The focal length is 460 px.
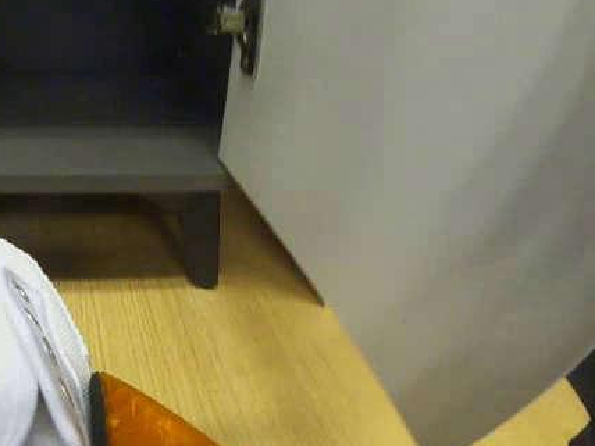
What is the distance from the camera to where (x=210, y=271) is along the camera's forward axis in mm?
370

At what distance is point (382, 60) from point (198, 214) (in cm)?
23.0

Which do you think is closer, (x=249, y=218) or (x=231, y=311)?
(x=231, y=311)

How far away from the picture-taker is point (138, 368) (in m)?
0.28

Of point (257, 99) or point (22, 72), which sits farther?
point (22, 72)

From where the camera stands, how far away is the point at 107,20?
469 millimetres

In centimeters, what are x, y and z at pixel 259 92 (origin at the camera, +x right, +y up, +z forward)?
(-2.0, 8.9, 26.3)

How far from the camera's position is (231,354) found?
1.049 ft

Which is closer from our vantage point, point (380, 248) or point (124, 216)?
point (380, 248)

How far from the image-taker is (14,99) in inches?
14.00

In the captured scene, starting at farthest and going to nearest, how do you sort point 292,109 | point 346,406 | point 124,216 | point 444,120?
point 124,216 → point 346,406 → point 292,109 → point 444,120

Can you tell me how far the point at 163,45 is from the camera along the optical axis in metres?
0.53

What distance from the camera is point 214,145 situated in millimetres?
351

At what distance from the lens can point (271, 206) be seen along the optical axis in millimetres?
268

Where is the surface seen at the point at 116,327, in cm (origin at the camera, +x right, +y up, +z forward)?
(-12.9, -9.2, 30.7)

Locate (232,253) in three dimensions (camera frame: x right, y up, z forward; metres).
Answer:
(-0.062, -0.033, 0.432)

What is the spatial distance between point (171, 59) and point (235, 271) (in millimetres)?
329

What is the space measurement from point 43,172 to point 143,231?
0.17 m

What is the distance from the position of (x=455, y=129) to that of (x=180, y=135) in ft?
0.86

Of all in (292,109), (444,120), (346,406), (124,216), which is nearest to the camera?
(444,120)

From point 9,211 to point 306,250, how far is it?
326mm

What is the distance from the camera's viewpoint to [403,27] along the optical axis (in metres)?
0.16

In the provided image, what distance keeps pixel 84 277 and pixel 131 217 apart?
0.372 ft
